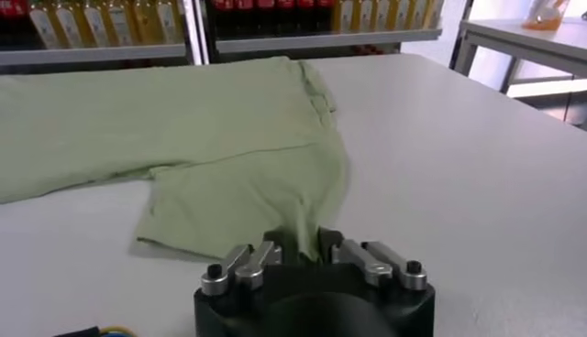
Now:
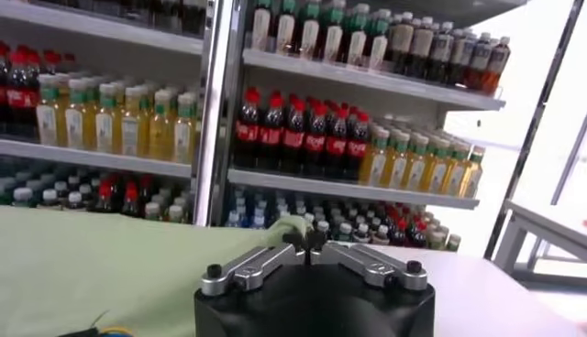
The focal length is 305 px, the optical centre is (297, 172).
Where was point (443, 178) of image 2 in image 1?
[407, 13]
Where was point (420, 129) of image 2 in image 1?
out of view
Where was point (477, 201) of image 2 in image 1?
[440, 31]
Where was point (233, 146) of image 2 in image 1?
[214, 18]
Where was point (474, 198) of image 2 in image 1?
[437, 28]
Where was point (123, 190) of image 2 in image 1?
hidden
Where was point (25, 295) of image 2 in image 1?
[131, 99]
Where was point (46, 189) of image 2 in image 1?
hidden
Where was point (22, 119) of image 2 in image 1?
[21, 28]
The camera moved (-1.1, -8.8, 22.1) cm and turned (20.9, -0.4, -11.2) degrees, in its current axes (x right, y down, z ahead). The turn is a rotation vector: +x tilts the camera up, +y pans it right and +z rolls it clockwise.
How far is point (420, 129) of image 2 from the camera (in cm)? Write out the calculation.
In image 1: out of view, so can't triangulate
Depth by eye: about 122.2 cm
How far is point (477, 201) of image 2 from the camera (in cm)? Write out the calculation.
In image 1: (440, 31)
Lens distortion: small
With the camera's turn undone = (440, 31) rotated by (-20.9, 0.4, 11.2) degrees = (444, 178)
Disparity in x = 444 - 477 = -33 px
Pixels from centre = 444 - 297 = 147 px
Depth = (focal length * move right - pixels from centre * move ahead) / disparity = (305 * (-1.1) - 147 * 22.1) / (-33) = (-335.5 - 3248.7) / (-33) = -3584.2 / (-33) = 108.6 cm
